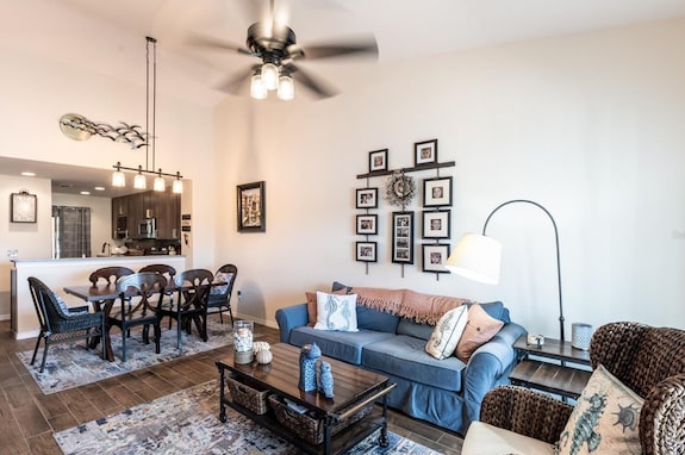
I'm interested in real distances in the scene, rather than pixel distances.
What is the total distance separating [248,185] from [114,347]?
108 inches

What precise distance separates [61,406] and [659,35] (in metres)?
5.28

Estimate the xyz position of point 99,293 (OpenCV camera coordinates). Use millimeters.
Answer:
(-2583, 704, 3737)

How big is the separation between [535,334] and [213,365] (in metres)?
3.06

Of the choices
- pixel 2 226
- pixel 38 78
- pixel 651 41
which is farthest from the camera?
pixel 2 226

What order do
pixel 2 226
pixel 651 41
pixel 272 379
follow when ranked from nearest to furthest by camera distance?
pixel 272 379 < pixel 651 41 < pixel 2 226

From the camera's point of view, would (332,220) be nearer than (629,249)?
No

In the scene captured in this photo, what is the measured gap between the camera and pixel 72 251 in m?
7.95

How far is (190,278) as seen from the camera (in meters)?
4.40

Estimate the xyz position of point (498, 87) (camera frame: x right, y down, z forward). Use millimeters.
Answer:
(1407, -1262, 3314)

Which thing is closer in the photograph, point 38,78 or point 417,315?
point 417,315

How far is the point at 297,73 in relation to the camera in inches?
97.6

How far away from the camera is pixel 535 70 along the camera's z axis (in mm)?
3136

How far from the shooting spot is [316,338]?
3.34 m

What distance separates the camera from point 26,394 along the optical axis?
2.90m

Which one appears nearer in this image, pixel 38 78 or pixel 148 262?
pixel 38 78

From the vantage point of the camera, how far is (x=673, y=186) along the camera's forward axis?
2617 millimetres

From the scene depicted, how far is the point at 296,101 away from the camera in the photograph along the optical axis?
484 centimetres

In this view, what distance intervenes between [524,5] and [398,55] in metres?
1.30

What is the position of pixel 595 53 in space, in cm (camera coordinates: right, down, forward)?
(197, -136, 290)

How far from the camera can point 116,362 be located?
12.1 feet

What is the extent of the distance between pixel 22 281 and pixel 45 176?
6.21ft

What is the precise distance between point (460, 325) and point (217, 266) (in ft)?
15.0
